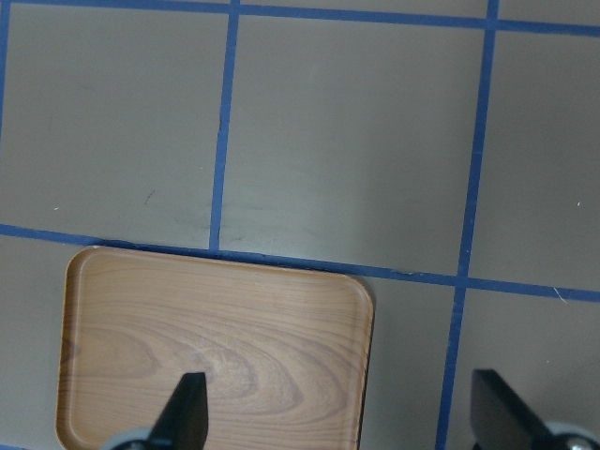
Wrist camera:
side-to-side offset of the tray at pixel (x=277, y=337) from fingertips
A) 4 cm to the right
B) 4 cm to the left
=> B
Ignoring left-right and up-down, how far ahead of the fingers along the gripper's pointing direction is the tray?
A) 42 cm
B) 27 cm
=> B
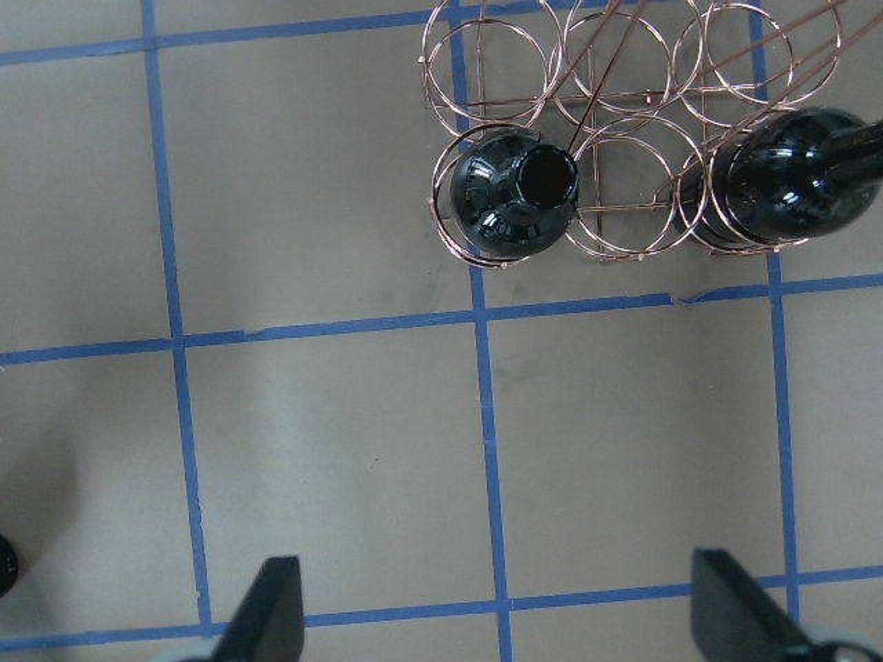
Ignoring left-right and up-down, how far ahead of the fingers along the gripper's pointing direction is the bottle at pixel (x=513, y=179)?
A) 3 cm
B) 7 cm
C) 11 cm
D) 5 cm
=> C
